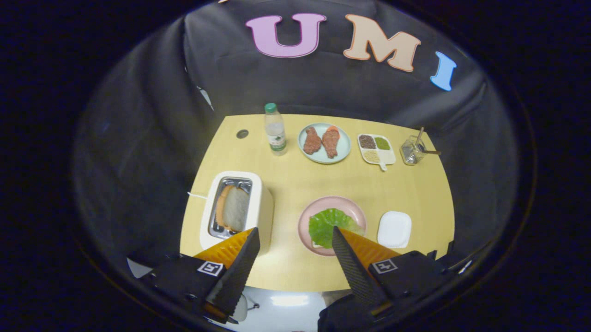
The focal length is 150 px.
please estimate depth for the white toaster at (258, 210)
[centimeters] about 28.0 cm
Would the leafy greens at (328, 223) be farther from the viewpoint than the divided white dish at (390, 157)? no
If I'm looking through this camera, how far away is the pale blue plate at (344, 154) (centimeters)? about 55.1 cm
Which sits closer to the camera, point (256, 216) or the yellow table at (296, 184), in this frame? point (256, 216)
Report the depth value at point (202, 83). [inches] about 20.6 in
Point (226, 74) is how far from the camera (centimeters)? about 51.9 cm
